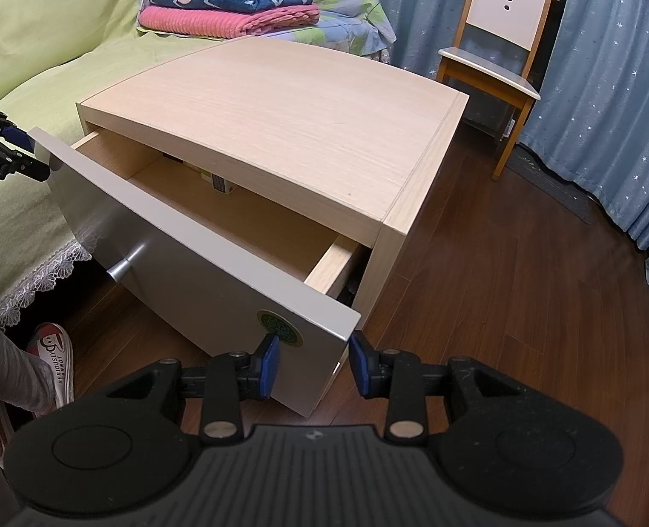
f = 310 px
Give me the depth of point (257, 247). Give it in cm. Estimated at 31.4cm.
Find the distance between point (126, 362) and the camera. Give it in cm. Looks like 53.0cm.
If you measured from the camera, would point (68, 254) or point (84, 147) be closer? Point (84, 147), I think.
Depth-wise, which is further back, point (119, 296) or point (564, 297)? Point (564, 297) is deeper.
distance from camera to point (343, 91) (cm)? Close to 29.2cm.
